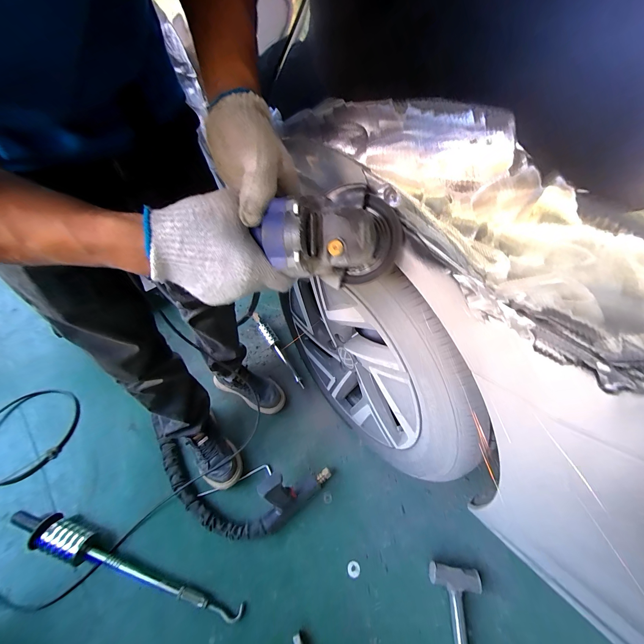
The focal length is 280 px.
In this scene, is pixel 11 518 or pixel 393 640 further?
pixel 11 518

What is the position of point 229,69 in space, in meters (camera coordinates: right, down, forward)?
(-0.084, -0.229, 0.254)

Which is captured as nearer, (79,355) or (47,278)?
(47,278)

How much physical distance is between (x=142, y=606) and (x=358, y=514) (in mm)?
528

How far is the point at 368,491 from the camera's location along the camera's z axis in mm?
785

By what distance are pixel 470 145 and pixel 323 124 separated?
0.179 meters

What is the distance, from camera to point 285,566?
0.669 m

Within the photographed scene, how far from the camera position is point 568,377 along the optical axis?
22.9 cm

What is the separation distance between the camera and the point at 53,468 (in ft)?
2.581

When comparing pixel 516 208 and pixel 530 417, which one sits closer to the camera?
pixel 516 208

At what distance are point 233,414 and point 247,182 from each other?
0.847 metres

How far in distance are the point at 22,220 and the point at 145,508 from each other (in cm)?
82.1

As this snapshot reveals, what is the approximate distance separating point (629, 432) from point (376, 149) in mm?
323

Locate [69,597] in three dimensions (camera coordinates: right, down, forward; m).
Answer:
(-0.575, 0.629, 0.637)

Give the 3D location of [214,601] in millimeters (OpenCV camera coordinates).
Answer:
(-240, 622, 622)

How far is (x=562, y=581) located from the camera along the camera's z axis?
404 mm

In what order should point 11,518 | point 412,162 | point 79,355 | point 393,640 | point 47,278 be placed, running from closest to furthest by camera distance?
point 412,162, point 47,278, point 393,640, point 11,518, point 79,355

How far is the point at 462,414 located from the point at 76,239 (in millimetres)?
485

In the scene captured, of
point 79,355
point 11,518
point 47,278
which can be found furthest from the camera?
point 79,355

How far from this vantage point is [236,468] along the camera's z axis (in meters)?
0.776

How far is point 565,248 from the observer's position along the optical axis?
0.197 m

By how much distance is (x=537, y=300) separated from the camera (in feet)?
0.728

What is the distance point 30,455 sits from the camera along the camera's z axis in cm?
78.7
